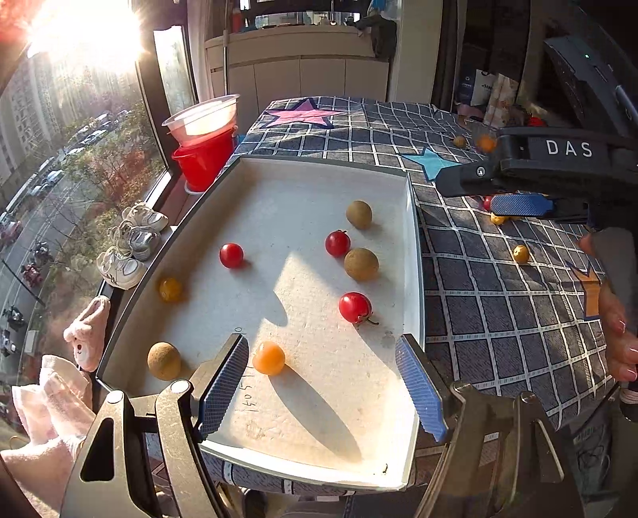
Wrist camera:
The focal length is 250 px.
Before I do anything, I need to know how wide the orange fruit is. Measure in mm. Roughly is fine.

roughly 20 millimeters

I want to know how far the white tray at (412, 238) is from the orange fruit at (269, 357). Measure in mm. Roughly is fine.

roughly 151 millimeters

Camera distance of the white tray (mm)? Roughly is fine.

roughly 203 millimeters

